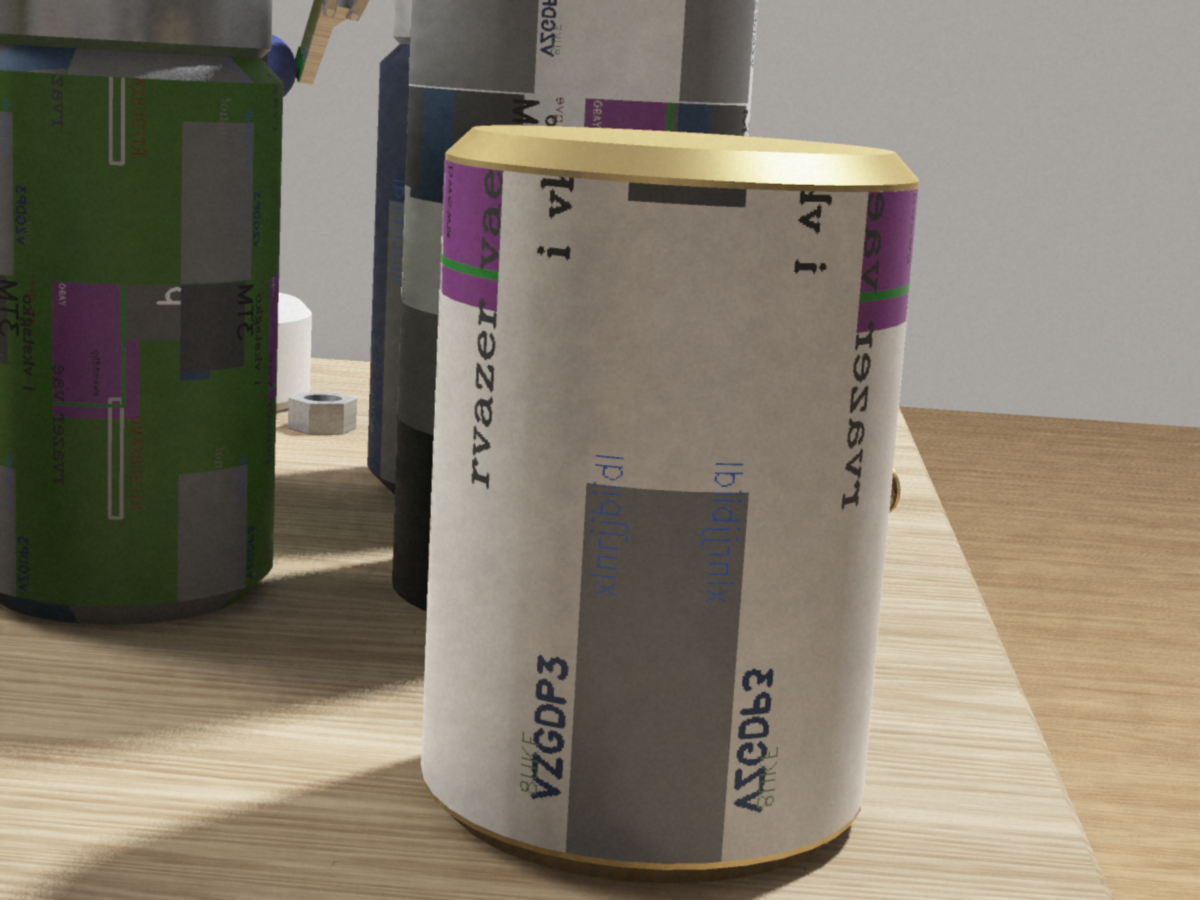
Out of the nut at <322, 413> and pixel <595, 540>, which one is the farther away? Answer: The nut at <322, 413> is more distant.
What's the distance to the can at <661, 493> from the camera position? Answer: The camera is 263 mm from the can at <661, 493>.
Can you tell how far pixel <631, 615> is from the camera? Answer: 267 mm or so.
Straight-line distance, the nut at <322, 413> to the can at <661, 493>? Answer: Just about 341 mm.
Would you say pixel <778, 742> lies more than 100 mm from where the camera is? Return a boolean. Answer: True
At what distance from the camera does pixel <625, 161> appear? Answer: Estimated at 257 mm.
